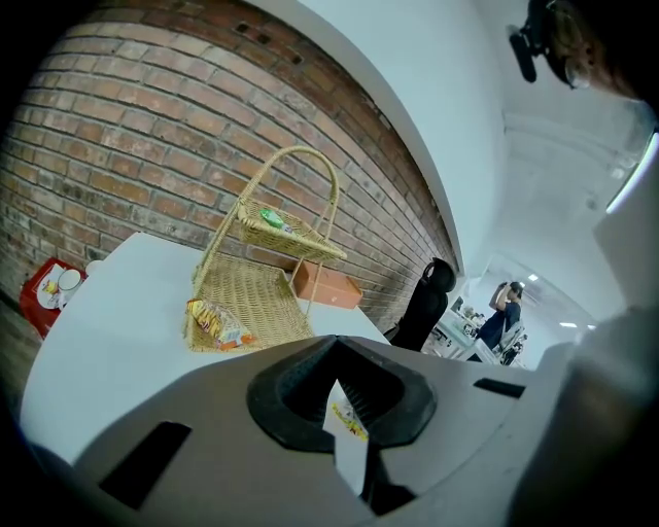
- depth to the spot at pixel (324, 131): 15.6 in
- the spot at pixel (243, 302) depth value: 12.1 in
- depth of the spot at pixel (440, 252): 50.9 in
